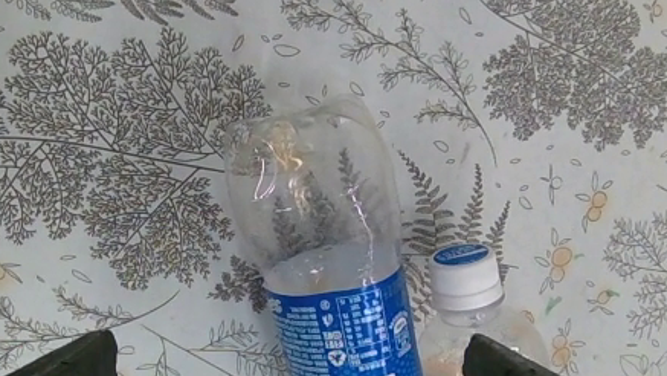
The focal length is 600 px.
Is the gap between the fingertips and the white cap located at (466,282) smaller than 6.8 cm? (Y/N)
N
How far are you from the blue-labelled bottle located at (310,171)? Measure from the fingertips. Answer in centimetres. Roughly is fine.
13 cm
